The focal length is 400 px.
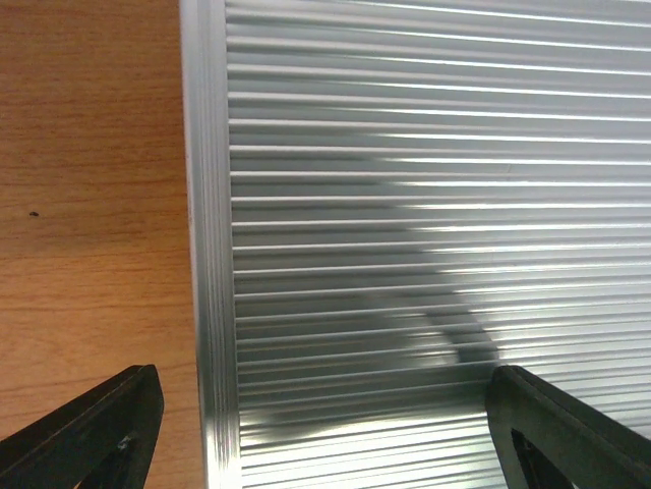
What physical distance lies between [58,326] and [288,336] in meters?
0.094

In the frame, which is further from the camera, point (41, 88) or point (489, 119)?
point (41, 88)

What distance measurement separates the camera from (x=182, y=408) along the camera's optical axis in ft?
0.477

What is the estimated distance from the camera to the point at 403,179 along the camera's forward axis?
8.7 cm

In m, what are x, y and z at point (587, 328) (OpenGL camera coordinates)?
(0.068, -0.021, -0.101)

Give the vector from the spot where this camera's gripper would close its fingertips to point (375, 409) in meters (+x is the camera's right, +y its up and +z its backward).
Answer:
(0.013, -0.005, -0.001)

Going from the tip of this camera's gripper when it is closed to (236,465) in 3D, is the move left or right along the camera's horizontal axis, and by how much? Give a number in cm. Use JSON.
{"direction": "left", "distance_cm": 2.0}

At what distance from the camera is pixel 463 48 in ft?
0.275

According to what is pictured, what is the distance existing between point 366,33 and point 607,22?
0.181 feet

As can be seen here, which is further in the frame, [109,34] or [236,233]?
[109,34]

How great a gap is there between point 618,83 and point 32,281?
6.95 inches

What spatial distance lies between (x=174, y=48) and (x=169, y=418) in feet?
0.420

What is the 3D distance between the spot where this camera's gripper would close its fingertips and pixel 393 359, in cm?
1.8

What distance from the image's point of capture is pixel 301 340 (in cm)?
9.0

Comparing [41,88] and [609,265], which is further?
[41,88]

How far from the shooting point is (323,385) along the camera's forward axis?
9.3 centimetres

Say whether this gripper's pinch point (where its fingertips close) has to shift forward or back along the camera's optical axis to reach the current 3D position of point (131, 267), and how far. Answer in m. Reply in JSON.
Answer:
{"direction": "forward", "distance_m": 0.040}

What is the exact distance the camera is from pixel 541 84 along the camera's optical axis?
0.088 meters

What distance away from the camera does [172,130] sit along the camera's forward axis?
130 mm

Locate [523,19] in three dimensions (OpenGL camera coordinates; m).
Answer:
(0.043, 0.049, -0.085)

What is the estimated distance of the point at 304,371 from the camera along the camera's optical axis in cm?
9.1

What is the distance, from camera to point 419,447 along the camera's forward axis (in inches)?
3.94

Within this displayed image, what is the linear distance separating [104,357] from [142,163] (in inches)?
2.70

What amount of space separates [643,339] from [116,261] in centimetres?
15.8

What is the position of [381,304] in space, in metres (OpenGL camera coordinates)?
(0.014, -0.013, -0.092)
